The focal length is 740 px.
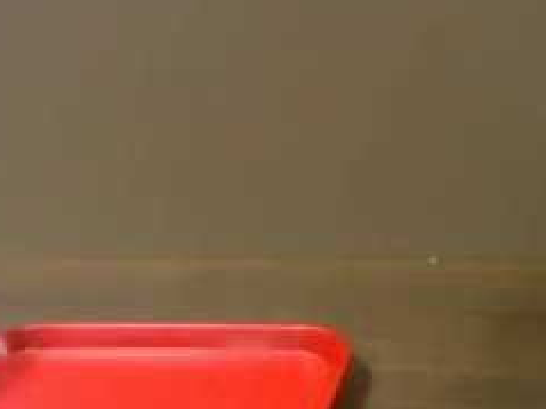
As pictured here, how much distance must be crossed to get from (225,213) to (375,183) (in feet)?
0.48

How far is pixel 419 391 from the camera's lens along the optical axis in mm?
447

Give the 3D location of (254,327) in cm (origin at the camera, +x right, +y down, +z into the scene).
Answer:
(-1.1, 8.8, 52.9)

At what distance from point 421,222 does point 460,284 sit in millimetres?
71

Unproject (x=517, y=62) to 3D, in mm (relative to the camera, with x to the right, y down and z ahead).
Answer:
(186, -108, 551)

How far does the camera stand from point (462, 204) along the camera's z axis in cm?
60.7

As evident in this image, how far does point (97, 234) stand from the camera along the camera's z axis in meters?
0.76

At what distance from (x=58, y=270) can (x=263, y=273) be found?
0.696ft

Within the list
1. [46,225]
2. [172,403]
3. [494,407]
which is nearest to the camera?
[494,407]

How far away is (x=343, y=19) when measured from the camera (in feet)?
1.93

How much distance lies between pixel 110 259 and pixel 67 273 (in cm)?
4.1

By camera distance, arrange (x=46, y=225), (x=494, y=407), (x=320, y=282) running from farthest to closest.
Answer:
(x=46, y=225)
(x=320, y=282)
(x=494, y=407)

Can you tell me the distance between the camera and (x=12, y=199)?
776 millimetres

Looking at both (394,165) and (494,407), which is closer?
(494,407)

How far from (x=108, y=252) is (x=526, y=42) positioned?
1.446 feet

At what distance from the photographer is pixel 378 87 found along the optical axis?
0.60m

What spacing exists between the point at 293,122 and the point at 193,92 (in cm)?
9.1

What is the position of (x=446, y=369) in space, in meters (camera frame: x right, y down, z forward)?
(0.114, 0.107, 0.467)

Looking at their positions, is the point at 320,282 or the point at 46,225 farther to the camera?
the point at 46,225

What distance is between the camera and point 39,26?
2.268 feet

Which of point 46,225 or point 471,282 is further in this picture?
point 46,225

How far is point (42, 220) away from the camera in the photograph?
0.77 meters

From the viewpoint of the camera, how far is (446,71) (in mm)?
573
